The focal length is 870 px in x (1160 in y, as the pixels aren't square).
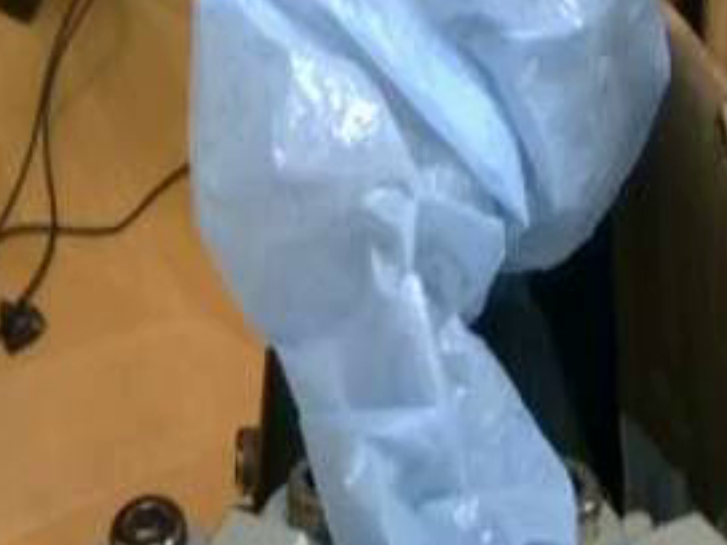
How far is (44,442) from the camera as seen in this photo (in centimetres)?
87.5

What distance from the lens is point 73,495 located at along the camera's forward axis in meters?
0.86

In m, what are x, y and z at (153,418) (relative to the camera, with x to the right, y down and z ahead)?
(-0.229, 0.119, 0.933)

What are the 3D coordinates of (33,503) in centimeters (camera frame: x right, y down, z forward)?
(-32.7, 17.2, 84.0)

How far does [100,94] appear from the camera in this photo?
1.14 metres

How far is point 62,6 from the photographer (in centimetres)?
119.6

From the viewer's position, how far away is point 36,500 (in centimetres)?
84.3

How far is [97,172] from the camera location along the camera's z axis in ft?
3.52

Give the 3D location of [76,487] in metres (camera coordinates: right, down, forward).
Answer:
(-0.292, 0.164, 0.864)

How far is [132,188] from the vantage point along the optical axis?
42.57 inches

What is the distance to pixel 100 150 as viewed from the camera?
1091mm

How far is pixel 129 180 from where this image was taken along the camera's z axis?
1.09 meters
